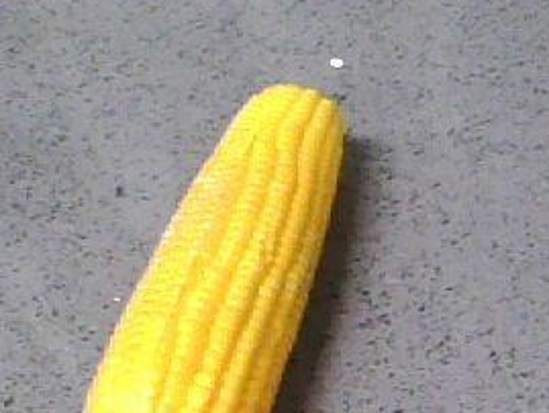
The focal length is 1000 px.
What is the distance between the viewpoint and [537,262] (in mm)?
340

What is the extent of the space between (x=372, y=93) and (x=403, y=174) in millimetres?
51

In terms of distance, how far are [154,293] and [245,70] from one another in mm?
168

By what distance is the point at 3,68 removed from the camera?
469mm

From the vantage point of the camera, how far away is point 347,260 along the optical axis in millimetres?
355

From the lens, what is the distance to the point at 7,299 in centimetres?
36.9

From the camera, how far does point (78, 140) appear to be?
426 millimetres

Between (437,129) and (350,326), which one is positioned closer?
(350,326)

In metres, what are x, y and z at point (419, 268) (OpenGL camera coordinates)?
(0.051, -0.022, -0.347)

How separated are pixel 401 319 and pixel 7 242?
15.7 cm

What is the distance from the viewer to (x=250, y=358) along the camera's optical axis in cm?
28.5

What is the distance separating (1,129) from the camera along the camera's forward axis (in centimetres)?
43.8

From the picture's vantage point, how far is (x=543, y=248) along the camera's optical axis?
0.344 m

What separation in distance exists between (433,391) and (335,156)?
9.4cm

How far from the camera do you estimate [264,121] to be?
0.350 metres

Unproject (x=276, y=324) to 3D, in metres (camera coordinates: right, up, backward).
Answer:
(0.001, -0.035, -0.299)

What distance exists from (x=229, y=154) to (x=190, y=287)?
61mm

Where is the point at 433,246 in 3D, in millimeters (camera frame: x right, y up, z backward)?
(57, -14, -353)

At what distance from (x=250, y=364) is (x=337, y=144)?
0.108 m
